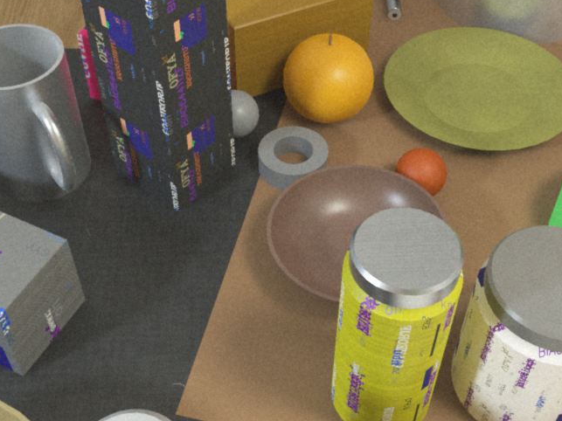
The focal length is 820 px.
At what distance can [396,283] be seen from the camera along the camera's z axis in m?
0.397

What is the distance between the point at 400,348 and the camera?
0.425 m

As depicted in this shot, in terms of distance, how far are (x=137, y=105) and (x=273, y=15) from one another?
0.160 metres

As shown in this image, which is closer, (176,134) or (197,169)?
(176,134)

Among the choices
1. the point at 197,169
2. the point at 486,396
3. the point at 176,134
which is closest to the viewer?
the point at 486,396

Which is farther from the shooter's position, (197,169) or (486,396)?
(197,169)

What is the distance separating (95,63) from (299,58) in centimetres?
17.0

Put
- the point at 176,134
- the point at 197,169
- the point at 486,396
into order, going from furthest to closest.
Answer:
the point at 197,169
the point at 176,134
the point at 486,396

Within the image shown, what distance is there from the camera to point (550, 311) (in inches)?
17.08

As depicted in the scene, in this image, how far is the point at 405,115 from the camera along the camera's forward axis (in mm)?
680

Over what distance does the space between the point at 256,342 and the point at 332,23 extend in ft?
0.986

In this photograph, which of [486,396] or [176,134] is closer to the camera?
[486,396]

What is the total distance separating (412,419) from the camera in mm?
492

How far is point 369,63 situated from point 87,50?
0.235 meters

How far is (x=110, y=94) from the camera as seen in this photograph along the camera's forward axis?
59.1cm

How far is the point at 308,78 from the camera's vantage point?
0.653 metres

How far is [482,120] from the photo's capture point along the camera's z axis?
0.697m

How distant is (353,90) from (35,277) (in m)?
0.293

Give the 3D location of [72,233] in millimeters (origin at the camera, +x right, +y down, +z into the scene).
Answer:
(-158, 18, 618)

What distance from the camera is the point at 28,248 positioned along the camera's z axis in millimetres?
521

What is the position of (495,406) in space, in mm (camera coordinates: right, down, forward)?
(127, 116, 486)

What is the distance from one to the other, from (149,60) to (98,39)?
5.1cm

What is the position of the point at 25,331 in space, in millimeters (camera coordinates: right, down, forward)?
(-163, 77, 519)
